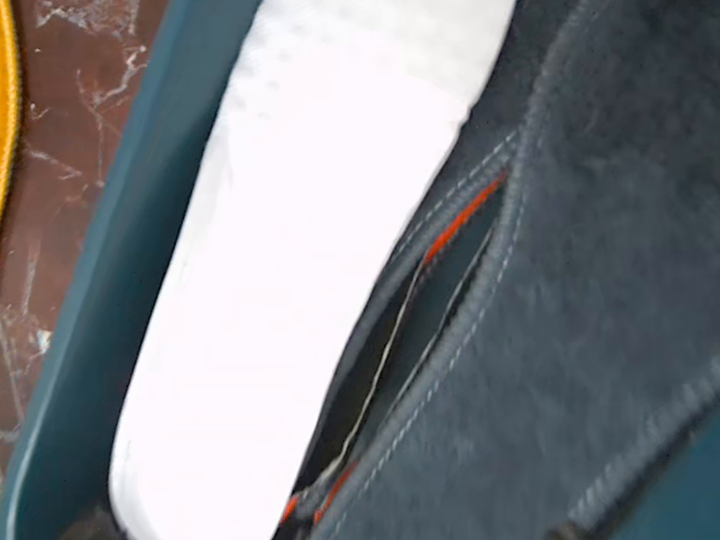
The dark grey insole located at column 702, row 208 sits 0.158 m from the camera.
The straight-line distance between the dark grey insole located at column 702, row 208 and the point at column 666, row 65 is 0.034 m.
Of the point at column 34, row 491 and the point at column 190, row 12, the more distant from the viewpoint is the point at column 34, row 491.
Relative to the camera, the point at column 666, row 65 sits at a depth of 0.156 m.
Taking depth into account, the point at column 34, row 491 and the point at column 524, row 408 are 0.150 m apart.
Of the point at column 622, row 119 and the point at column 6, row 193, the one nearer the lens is the point at column 622, row 119.
